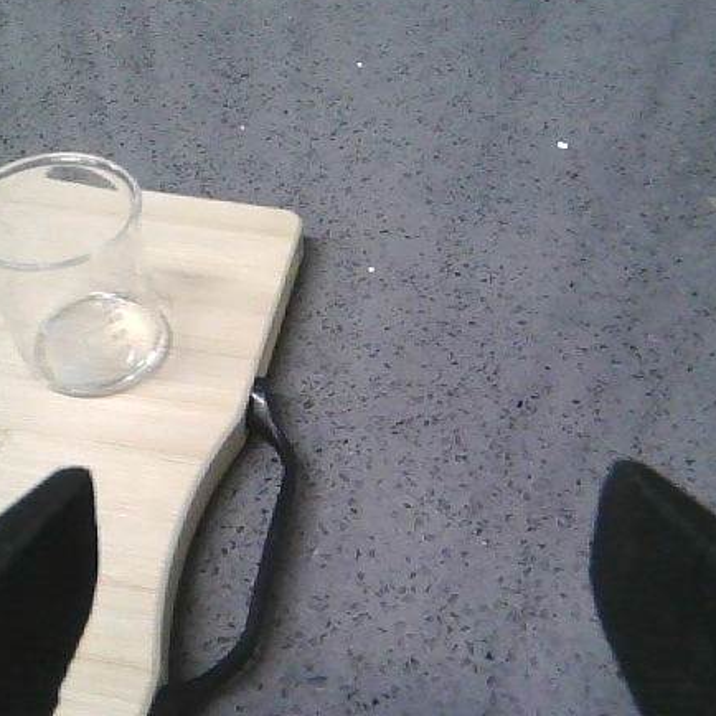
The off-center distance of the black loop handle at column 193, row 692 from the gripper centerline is 4 centimeters to the left.
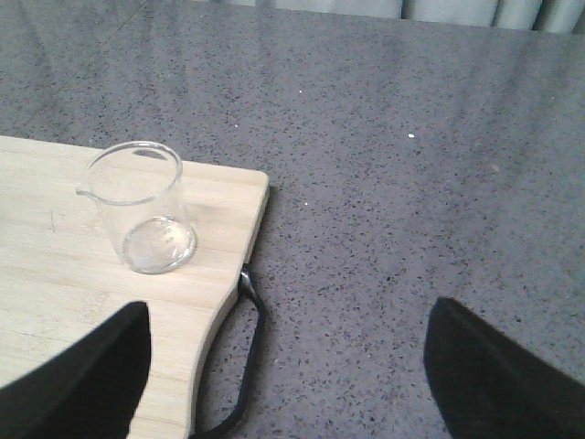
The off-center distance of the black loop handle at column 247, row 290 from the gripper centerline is 3 centimeters to the left.
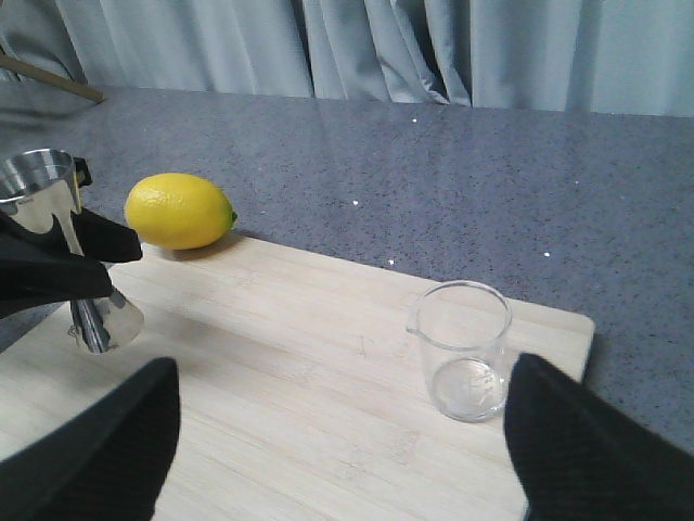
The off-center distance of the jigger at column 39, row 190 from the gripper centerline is 15 centimeters to the left.
